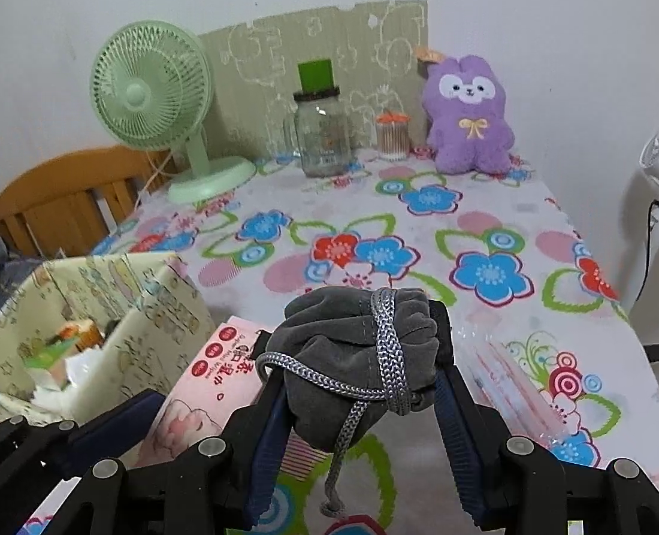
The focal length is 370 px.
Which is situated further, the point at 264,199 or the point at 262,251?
the point at 264,199

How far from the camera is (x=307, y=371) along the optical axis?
0.347 ft

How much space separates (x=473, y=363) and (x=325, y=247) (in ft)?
0.74

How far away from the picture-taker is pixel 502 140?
0.50 m

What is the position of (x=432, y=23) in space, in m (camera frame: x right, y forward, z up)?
(0.168, 0.525, 0.429)

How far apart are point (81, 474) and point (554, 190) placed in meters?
0.82

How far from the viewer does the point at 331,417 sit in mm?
105

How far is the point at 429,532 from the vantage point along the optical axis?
160 millimetres

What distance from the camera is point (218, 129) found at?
0.71m

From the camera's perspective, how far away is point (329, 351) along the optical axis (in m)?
0.11

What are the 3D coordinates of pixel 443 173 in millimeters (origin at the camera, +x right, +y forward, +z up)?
(173, 537, 146)

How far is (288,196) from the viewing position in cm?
54.7

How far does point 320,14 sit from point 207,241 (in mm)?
447

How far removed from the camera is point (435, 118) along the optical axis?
1.751 feet

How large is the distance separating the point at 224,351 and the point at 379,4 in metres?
0.63

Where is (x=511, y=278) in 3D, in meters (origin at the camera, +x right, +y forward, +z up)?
(0.172, 0.319, -0.010)

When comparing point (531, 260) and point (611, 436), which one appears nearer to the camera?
point (611, 436)

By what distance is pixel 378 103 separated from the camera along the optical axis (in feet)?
2.08

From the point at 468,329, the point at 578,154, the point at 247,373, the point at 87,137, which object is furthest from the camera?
the point at 87,137

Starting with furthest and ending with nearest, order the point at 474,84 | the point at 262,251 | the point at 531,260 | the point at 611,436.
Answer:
the point at 474,84 → the point at 262,251 → the point at 531,260 → the point at 611,436

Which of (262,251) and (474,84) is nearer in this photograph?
(262,251)

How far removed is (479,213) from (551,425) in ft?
0.98

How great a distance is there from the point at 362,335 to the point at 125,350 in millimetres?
158
